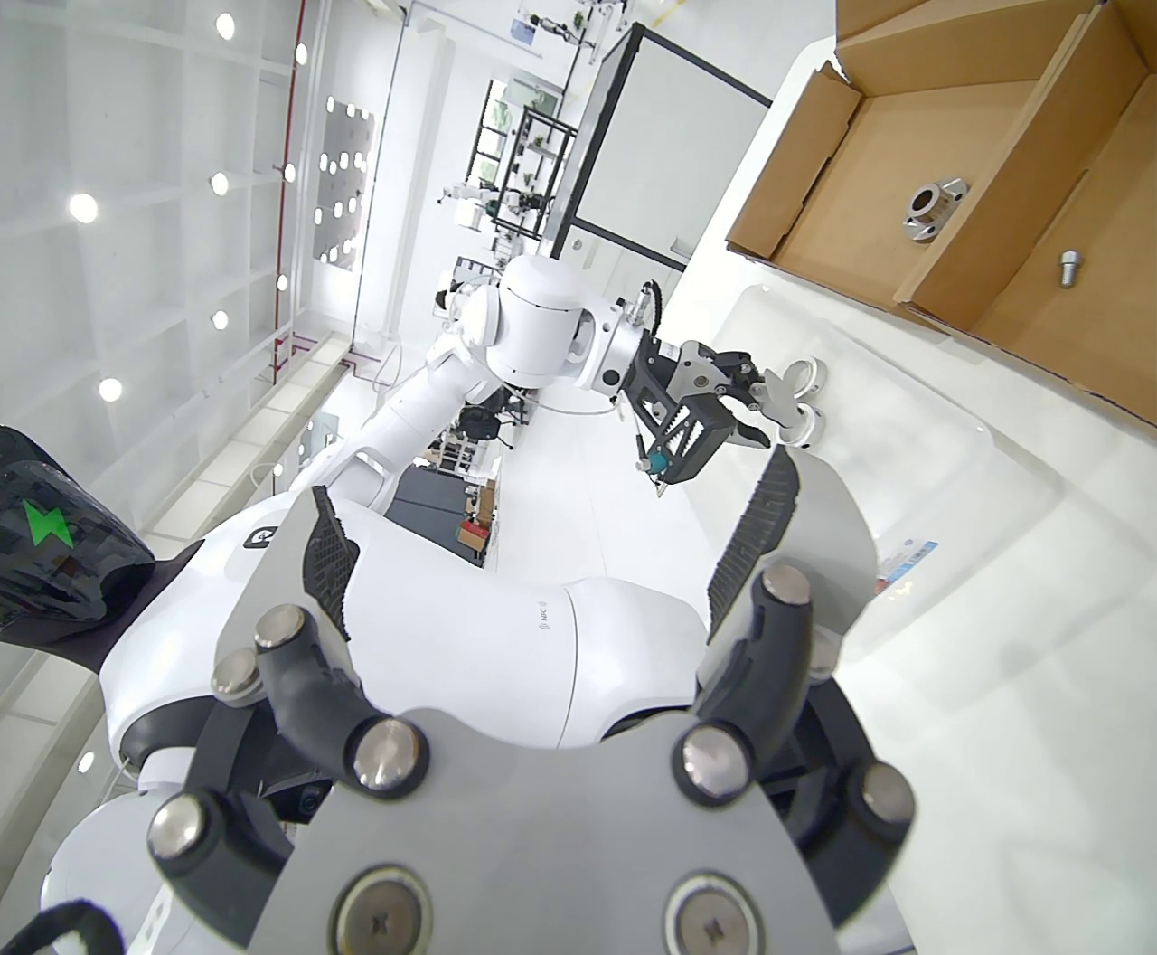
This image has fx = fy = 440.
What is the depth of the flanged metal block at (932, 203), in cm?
34.7
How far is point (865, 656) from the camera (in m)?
0.323
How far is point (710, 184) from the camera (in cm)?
96.9
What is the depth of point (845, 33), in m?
0.434
